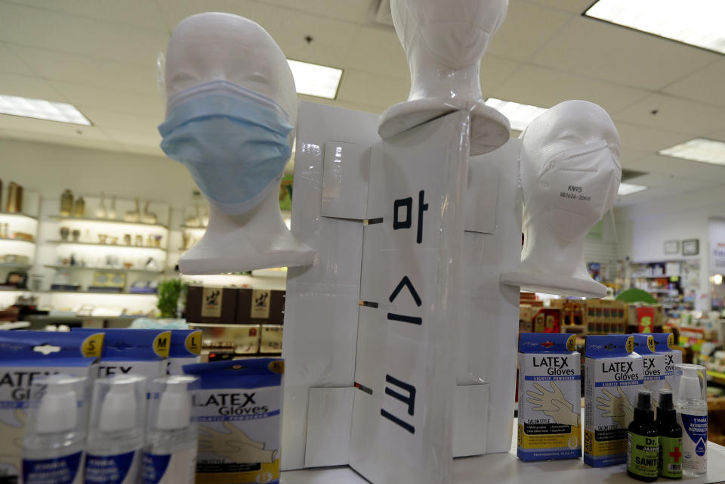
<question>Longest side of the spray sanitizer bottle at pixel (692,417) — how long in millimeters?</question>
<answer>149 millimeters</answer>
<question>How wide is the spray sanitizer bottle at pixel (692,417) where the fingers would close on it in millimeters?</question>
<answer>40 millimeters</answer>
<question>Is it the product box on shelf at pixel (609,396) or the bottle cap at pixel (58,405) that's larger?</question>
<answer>the product box on shelf</answer>
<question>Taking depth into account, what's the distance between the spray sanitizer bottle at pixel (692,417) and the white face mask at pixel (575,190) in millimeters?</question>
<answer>342 millimeters</answer>
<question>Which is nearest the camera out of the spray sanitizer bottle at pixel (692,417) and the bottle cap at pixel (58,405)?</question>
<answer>the bottle cap</answer>
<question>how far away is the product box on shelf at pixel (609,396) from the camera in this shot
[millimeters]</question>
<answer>700 millimeters</answer>
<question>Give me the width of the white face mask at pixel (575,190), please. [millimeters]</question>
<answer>157 millimeters</answer>
